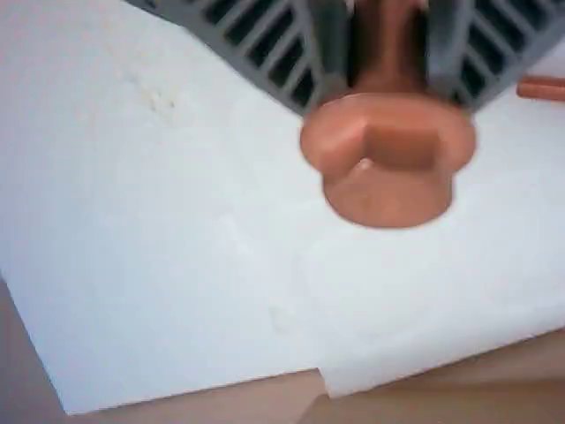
> For this image, determine the depth of the spot at (120,175). Give it in cm. Digits only.
30.0
> What's the camera depth reading for the spot at (74,107)? Give it in cm. Digits only.
30.0
> i need the depth for the spot at (131,138)
Give it in cm. Digits only.
30.8
